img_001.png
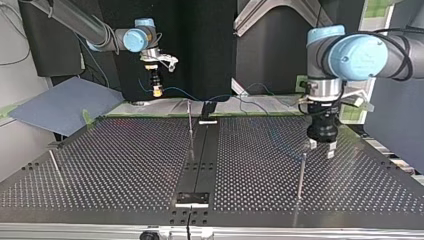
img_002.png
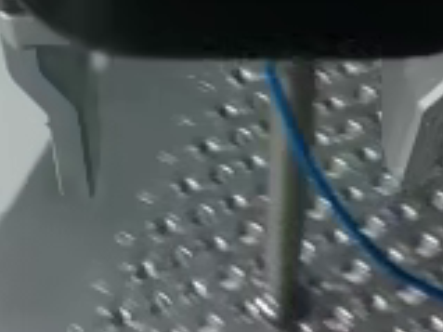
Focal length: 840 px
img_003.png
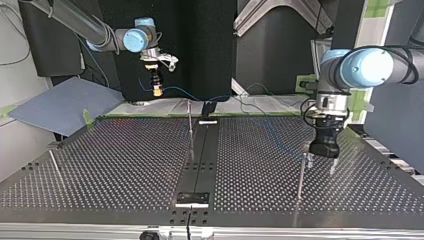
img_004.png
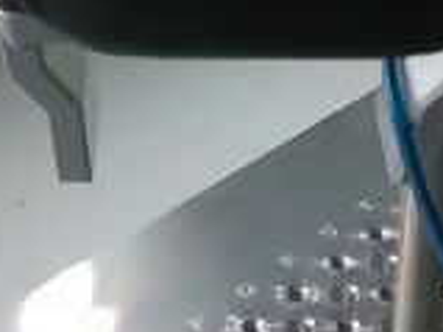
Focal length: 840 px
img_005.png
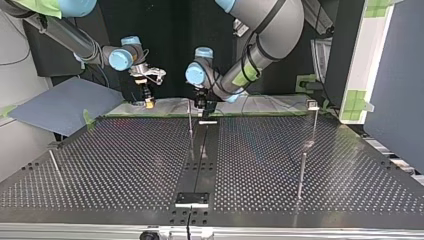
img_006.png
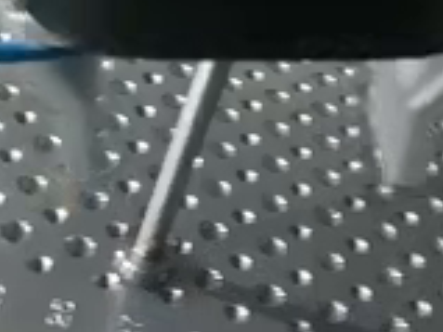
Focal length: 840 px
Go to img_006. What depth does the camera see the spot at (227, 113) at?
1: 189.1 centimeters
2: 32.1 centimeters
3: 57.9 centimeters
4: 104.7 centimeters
2
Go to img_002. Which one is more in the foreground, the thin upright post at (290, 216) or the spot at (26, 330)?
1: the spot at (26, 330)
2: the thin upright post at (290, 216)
2
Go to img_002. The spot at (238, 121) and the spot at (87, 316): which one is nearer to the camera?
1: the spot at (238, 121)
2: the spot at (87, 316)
2
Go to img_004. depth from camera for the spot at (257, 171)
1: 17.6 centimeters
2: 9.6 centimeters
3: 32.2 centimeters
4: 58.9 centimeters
3
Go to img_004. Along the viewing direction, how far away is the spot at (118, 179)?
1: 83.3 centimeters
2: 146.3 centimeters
2
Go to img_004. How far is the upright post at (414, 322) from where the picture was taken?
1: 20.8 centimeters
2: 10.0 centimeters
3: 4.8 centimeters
1
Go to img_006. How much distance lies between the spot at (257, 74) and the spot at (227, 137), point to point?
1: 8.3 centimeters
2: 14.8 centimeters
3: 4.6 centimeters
3
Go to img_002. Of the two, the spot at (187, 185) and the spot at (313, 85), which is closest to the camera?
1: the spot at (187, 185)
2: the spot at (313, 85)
2
